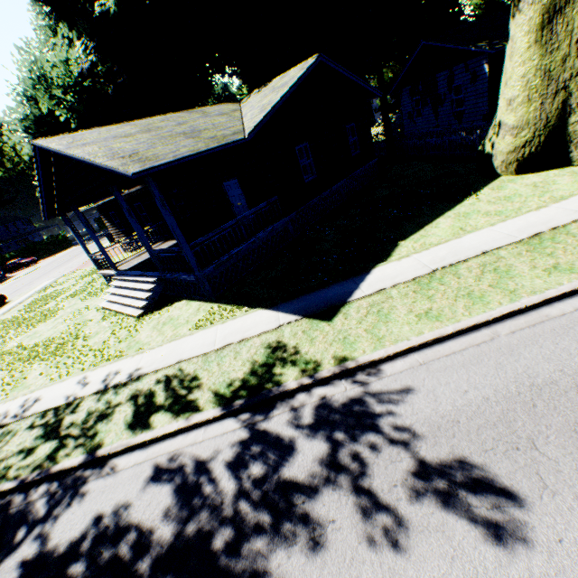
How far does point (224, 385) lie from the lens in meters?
5.92

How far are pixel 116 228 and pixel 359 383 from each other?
25812mm

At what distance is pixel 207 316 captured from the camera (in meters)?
9.16

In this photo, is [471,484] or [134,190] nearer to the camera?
[471,484]

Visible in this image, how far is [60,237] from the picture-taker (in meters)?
50.6

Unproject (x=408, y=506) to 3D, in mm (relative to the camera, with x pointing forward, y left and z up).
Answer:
(3268, -1353, -2456)

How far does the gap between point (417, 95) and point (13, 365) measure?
29.9 metres

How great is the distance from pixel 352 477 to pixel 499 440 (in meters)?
1.86

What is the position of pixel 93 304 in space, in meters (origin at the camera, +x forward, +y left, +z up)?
(14.73, 9.97, -0.81)

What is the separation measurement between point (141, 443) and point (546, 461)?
6.06m

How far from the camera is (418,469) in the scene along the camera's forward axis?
3557 mm

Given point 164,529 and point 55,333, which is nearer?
point 164,529

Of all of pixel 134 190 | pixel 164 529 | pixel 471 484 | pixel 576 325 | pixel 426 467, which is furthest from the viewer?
pixel 134 190

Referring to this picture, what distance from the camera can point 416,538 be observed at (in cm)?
301

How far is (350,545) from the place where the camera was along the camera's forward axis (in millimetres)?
3131

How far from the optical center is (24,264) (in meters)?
45.0

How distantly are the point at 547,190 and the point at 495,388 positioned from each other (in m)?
8.49

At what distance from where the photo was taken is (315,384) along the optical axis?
5.26 metres

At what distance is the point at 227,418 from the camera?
5.28 m

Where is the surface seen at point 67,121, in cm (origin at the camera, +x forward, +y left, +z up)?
(2392, 1835, 1387)

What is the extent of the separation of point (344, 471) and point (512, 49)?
1416 centimetres

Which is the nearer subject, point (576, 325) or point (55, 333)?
point (576, 325)

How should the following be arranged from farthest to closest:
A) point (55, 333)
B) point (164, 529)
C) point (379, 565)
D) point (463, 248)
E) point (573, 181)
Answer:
point (55, 333), point (573, 181), point (463, 248), point (164, 529), point (379, 565)
